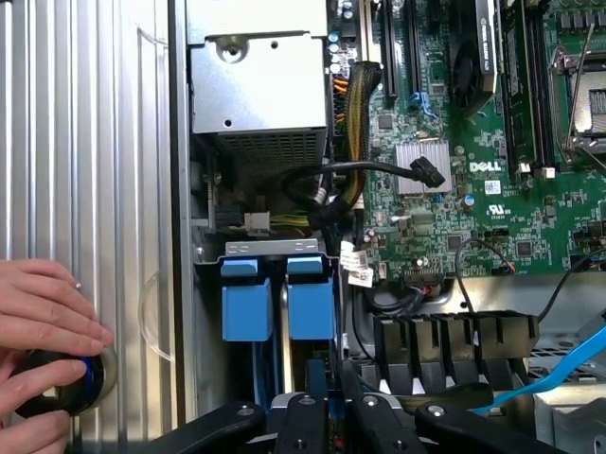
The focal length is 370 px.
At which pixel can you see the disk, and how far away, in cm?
(312, 299), 17.9 cm

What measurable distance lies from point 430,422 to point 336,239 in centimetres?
20.7

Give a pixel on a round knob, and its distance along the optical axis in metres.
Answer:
(65, 384), 0.283 metres

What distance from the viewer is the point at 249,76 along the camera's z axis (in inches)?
6.92

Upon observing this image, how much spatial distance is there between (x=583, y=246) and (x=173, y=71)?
13.45 inches

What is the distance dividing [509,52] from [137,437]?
0.468 m

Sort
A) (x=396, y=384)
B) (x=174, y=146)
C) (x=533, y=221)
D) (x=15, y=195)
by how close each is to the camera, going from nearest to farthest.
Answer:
(x=174, y=146) → (x=396, y=384) → (x=533, y=221) → (x=15, y=195)

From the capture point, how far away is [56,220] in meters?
0.349

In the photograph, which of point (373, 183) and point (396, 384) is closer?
point (396, 384)

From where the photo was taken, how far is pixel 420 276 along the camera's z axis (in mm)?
312

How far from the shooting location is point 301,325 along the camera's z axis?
0.178 meters

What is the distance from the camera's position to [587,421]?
19.7 centimetres

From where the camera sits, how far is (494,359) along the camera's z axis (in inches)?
9.28

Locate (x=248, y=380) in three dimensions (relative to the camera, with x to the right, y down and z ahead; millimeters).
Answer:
(-31, 86, 212)

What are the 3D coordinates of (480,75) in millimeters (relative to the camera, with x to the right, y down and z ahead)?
(123, -108, 255)

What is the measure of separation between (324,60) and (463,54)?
159 millimetres

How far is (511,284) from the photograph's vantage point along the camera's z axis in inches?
12.81

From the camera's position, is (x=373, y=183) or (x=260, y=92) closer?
(x=260, y=92)

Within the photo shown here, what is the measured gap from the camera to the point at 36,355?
0.293 metres
